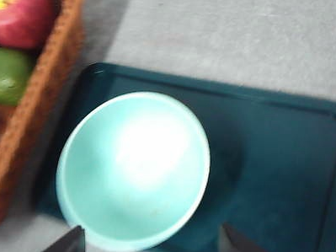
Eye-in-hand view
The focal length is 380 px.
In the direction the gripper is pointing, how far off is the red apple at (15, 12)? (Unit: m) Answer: Estimated 0.275 m.
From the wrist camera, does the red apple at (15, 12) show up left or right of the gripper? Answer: Left, that's it.
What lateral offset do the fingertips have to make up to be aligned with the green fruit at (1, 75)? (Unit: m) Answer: About 0.139 m left, I think.
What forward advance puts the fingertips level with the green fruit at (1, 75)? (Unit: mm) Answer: 252 mm in the pointing direction.
